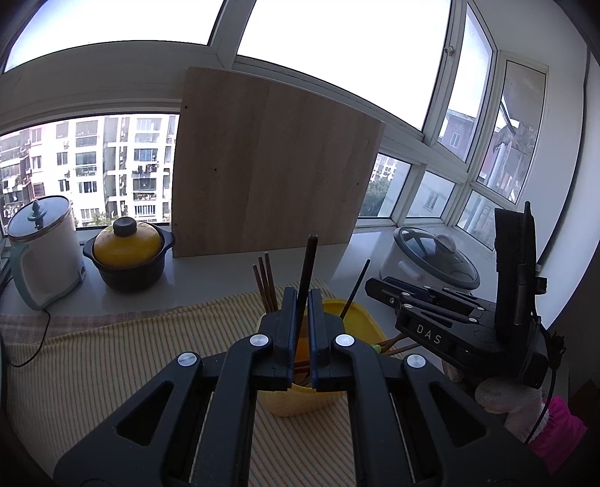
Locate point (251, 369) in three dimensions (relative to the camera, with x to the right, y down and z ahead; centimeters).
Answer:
(-1.6, 4.3, 6.5)

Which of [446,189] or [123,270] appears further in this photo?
[446,189]

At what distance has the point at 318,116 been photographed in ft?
1.62

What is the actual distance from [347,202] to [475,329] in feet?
1.96

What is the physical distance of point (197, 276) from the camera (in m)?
0.45

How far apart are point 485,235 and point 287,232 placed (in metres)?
1.52

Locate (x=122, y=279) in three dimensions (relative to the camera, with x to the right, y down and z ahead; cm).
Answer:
(-31.4, 7.5, 31.4)

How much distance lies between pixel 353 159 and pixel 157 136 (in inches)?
20.09

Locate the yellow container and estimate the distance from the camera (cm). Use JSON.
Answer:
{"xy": [356, 318], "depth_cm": 28.9}

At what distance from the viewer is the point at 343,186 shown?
643 mm

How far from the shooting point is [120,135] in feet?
1.19

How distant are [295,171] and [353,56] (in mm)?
437

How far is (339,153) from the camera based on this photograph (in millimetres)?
579

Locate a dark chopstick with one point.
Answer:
(306, 270)

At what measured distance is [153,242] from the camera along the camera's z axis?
1.220 feet

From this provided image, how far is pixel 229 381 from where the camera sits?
5.6cm

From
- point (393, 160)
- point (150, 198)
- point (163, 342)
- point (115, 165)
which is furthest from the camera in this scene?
point (393, 160)

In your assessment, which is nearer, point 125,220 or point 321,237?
point 125,220

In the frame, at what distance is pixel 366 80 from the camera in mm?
612
